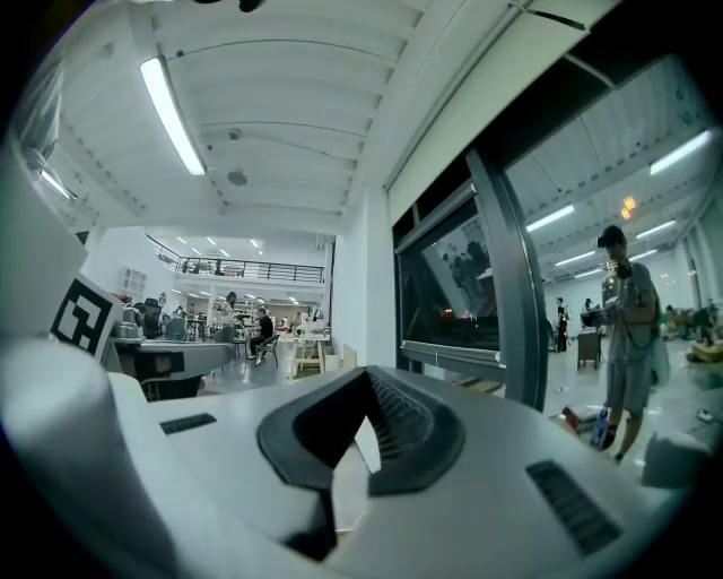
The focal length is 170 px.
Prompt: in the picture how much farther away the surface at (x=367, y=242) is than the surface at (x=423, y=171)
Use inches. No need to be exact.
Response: Behind the surface at (x=423, y=171), at a greater camera distance, sits the surface at (x=367, y=242), by 16 in.

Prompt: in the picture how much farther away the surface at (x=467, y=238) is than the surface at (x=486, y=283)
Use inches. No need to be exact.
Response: Behind the surface at (x=486, y=283), at a greater camera distance, sits the surface at (x=467, y=238), by 4 in.

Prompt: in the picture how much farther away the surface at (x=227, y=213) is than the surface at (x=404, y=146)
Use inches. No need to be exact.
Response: Behind the surface at (x=404, y=146), at a greater camera distance, sits the surface at (x=227, y=213), by 36 in.

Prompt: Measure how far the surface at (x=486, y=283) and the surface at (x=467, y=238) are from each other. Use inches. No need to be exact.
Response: The real-world distance between the surface at (x=486, y=283) and the surface at (x=467, y=238) is approximately 10 in.

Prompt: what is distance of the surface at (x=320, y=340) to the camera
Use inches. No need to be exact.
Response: The surface at (x=320, y=340) sits 87 in from the camera.

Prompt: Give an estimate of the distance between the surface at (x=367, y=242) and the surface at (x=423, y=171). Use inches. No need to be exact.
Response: The estimated distance from the surface at (x=423, y=171) to the surface at (x=367, y=242) is 27 in.

